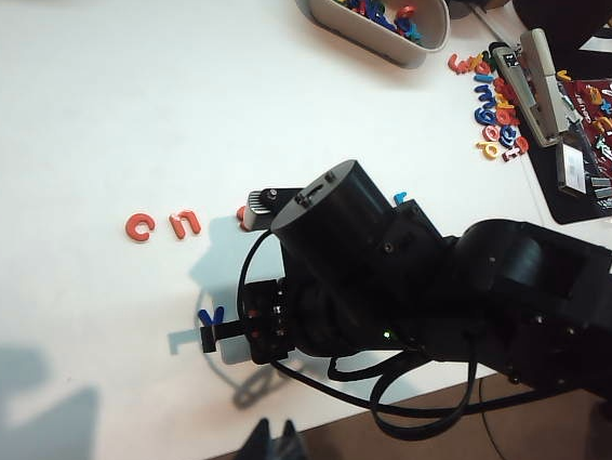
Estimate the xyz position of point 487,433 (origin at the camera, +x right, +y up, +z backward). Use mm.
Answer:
(507, -569, -1351)

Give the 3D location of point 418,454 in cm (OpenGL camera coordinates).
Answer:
(29.1, -57.8, -124.9)

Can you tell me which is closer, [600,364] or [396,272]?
[600,364]

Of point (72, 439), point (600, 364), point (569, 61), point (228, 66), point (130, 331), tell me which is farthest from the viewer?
point (569, 61)

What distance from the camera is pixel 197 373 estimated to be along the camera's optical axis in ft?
1.354

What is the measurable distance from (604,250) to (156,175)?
367mm

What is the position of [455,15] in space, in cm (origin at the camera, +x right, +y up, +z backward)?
(21.7, 31.0, -71.6)

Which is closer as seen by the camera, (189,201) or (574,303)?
(574,303)

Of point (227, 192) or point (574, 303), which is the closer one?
point (574, 303)

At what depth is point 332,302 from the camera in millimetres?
306

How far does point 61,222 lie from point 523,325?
36.2cm

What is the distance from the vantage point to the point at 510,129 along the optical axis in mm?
677

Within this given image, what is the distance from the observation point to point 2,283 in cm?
38.1

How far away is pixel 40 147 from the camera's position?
0.426 meters

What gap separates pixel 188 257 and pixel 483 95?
1.554 ft

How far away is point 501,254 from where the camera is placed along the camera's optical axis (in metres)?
0.217

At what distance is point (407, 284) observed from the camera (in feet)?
0.814

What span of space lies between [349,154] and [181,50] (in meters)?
0.206

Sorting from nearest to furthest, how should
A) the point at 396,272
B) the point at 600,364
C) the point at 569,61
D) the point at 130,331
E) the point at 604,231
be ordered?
1. the point at 600,364
2. the point at 396,272
3. the point at 130,331
4. the point at 604,231
5. the point at 569,61

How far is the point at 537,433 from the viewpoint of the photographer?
1422 millimetres

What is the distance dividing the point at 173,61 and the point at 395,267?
0.367 m

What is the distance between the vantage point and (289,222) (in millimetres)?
252

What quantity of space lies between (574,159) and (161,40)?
56.3 cm
